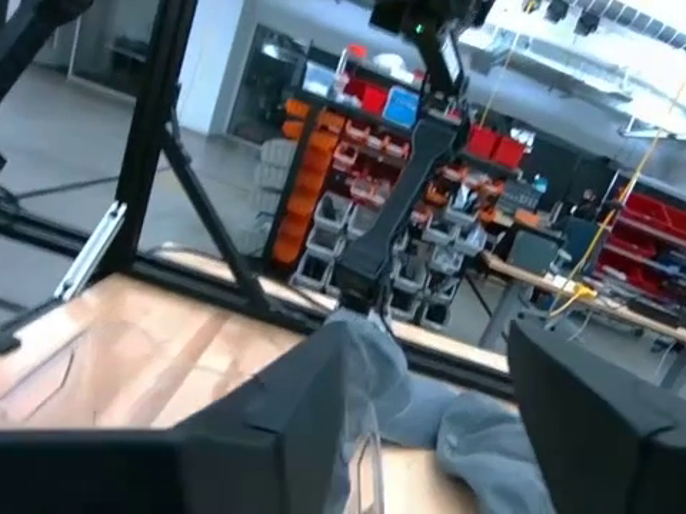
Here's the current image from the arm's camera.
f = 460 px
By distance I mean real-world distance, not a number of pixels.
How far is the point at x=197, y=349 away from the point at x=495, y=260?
2.030 m
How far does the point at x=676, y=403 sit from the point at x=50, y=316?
0.646 m
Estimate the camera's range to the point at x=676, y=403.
0.061 m
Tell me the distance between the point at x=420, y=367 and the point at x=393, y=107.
1.918 m
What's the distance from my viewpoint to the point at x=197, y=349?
0.602 m
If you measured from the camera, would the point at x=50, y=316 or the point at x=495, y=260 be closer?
the point at x=50, y=316
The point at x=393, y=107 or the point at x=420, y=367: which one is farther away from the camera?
the point at x=393, y=107
